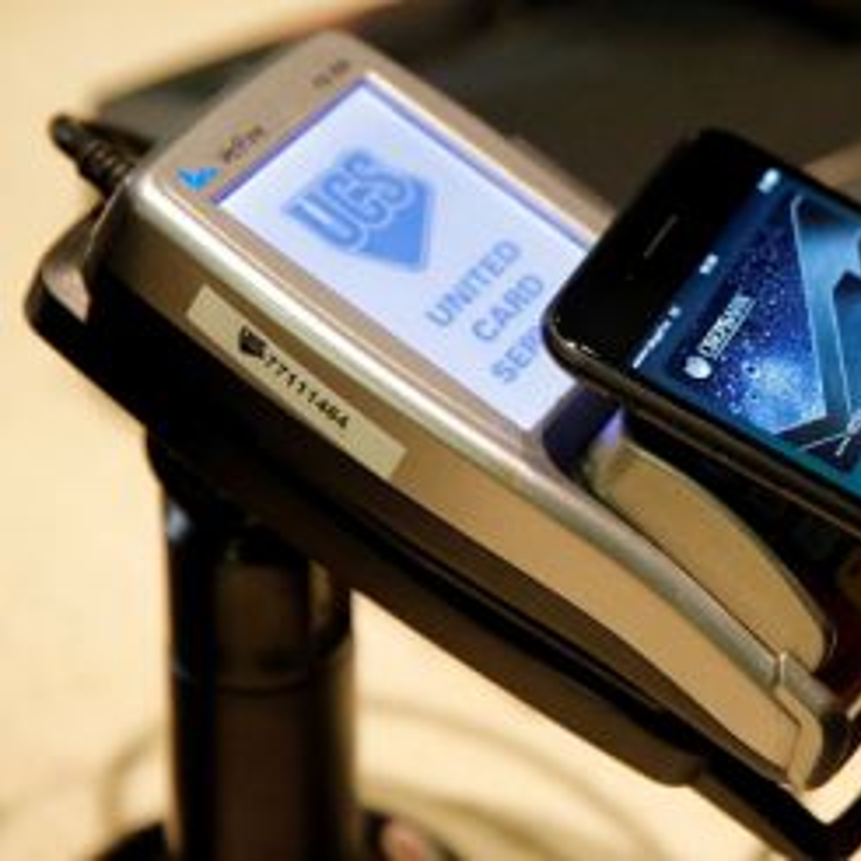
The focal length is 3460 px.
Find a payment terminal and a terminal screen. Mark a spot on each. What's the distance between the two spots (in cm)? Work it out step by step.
Payment terminal: at (481, 414), depth ≈ 56.2 cm
Terminal screen: at (418, 243), depth ≈ 58.8 cm
Difference across the image ≈ 3.2 cm
Depth difference = 58.8 - 56.2 = 2.6 cm
Straight-line distance = √(difference across the image² + depth difference²) = √(3.2² + 2.6²) = 4.1 cm
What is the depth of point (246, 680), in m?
0.615
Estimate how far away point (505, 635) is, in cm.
57.4
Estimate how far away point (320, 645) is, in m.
0.618
